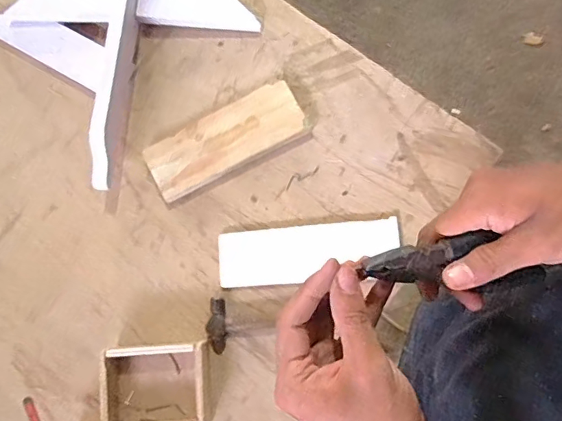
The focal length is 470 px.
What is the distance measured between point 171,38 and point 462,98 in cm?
99.8

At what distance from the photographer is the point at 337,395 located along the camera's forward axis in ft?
0.918

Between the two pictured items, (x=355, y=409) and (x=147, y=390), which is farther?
(x=147, y=390)

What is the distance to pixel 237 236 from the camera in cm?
64.0

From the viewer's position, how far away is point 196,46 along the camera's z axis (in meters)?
0.701

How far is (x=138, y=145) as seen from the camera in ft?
2.218

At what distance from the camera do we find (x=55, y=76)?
70.5 centimetres

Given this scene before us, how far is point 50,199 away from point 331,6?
44.85 inches

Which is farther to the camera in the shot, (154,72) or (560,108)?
(560,108)

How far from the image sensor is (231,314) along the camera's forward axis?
61.9 cm

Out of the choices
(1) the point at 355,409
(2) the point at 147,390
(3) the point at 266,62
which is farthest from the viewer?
(3) the point at 266,62

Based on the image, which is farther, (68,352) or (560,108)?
(560,108)

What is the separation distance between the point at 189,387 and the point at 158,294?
0.127 m

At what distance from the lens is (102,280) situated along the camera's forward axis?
65.2 cm

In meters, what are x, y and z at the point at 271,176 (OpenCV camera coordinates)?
(-0.013, -0.047, 0.655)

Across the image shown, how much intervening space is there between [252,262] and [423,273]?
13.65 inches

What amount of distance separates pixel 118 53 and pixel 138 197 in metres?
0.216

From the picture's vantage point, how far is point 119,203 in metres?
0.663

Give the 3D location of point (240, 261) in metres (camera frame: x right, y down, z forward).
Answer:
(-0.054, 0.068, 0.635)

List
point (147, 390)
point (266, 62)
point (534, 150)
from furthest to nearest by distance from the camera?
point (534, 150) → point (266, 62) → point (147, 390)

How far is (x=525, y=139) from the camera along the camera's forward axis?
1345 mm

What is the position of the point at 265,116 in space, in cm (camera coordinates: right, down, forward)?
(-2.1, -13.0, 65.7)

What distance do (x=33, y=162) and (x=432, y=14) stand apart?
4.060ft
